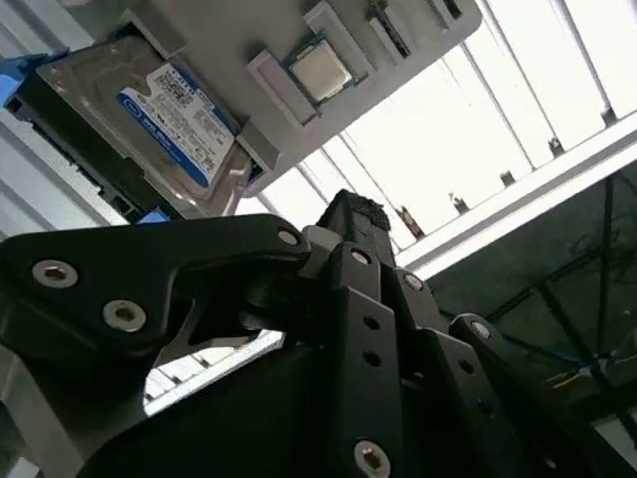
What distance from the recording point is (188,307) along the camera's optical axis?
96 mm

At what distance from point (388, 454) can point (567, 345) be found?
1647 millimetres

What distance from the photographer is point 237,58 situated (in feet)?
1.054

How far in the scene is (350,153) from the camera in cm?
36.1

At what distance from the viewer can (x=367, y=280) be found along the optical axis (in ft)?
0.374

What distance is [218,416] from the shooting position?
6.8 cm

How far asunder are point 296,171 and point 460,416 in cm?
30.4

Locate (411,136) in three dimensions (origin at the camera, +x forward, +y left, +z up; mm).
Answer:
(354, -68, 75)

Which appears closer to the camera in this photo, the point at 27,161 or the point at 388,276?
the point at 388,276

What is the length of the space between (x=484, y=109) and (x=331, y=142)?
11.1 cm

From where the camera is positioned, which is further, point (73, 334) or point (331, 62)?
point (331, 62)

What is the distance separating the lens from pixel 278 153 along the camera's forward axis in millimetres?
348

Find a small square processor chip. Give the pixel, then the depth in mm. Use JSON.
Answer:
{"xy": [318, 67], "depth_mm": 315}

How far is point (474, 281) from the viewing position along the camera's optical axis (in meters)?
1.398

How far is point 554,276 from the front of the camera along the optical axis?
136.4 cm

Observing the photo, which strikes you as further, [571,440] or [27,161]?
[27,161]

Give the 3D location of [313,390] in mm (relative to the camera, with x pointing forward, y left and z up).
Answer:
(80, 1, -25)

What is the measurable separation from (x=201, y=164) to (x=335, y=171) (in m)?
0.136
